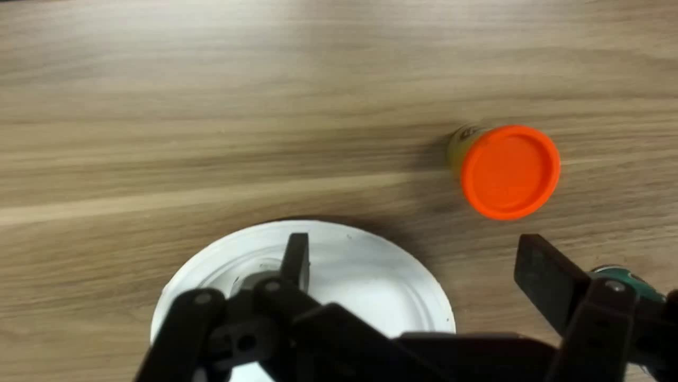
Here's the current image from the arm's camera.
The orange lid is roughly 5.2 centimetres across.
